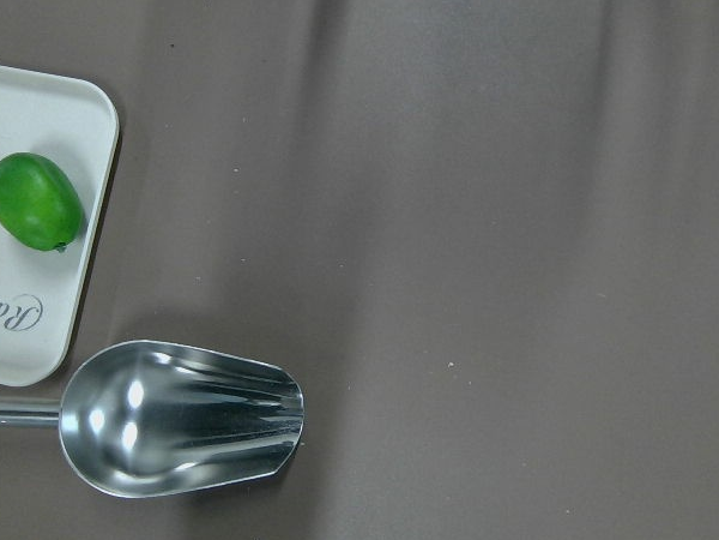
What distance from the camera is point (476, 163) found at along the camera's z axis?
1.246ft

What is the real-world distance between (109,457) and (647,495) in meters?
0.35

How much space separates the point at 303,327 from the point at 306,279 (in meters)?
0.03

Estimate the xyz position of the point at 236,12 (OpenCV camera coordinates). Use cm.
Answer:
(-8.9, -18.6, 40.2)

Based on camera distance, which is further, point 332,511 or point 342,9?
point 342,9

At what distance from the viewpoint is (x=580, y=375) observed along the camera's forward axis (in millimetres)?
364

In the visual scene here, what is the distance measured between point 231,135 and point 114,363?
6.83 inches

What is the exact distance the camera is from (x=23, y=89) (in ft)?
1.35

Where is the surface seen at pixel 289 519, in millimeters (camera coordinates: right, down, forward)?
(-47, 168, 374)

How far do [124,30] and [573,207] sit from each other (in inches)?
13.59

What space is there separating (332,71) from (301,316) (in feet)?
0.57

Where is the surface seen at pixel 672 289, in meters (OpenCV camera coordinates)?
(0.207, 0.013, 0.363)

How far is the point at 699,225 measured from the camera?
0.36 m

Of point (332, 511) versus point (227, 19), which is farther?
point (227, 19)

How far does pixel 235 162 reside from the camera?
15.54 inches

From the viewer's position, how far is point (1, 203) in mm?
360

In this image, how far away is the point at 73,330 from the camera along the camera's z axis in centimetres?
39.6

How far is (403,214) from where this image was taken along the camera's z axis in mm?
382

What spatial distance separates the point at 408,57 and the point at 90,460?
1.113ft

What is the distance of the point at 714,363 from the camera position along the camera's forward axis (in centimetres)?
35.7

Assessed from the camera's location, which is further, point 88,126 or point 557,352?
point 88,126
